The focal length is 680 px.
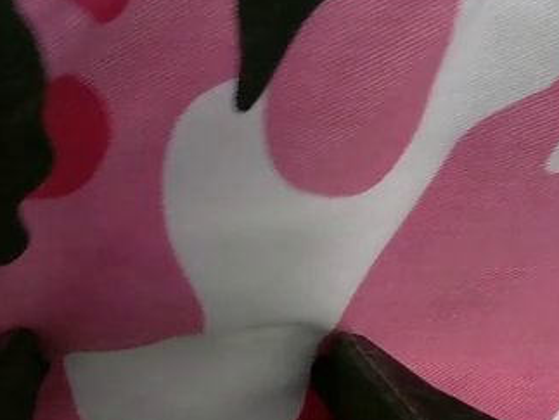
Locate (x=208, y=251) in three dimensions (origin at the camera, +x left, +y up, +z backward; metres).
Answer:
(0.014, -0.008, -0.132)

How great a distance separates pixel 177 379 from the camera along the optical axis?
0.457 feet

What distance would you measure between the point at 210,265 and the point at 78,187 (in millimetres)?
29

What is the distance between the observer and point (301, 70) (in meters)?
0.126

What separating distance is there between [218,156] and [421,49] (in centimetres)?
4.1

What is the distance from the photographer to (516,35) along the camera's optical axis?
0.430 ft

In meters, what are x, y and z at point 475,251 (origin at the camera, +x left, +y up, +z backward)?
(-0.039, -0.009, -0.140)

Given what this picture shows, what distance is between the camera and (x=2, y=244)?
5.07 inches

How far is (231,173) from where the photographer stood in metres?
0.130

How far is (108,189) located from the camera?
12.8 cm

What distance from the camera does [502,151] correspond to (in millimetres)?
136

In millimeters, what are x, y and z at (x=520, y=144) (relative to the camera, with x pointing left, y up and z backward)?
(-45, 12, -136)

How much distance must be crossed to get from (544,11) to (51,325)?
11.1 centimetres

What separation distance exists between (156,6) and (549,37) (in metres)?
0.071

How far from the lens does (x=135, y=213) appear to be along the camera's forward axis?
12.9 cm

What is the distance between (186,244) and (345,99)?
1.58 inches

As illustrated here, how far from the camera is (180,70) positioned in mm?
124

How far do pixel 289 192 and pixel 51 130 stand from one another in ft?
0.152
